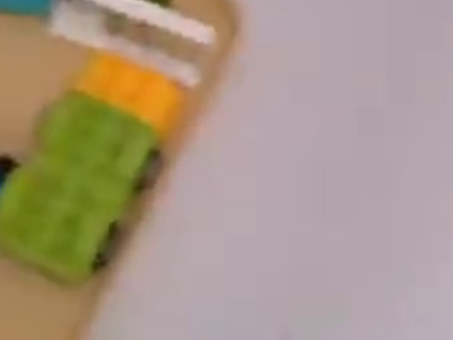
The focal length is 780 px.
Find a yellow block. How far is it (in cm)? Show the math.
Location: (121, 84)
Opposite edges: (89, 64), (176, 115)
Size in pixels = √((176 − 89)² + (115 − 64)²) = 101 px
Actual size ≈ 5.7 cm
Depth = focal length × actual size ÷ size in pixels = 780 × 5.7 ÷ 101 = 44.0 cm
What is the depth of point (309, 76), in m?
0.481
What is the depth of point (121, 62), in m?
0.444
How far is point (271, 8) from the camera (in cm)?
50.4
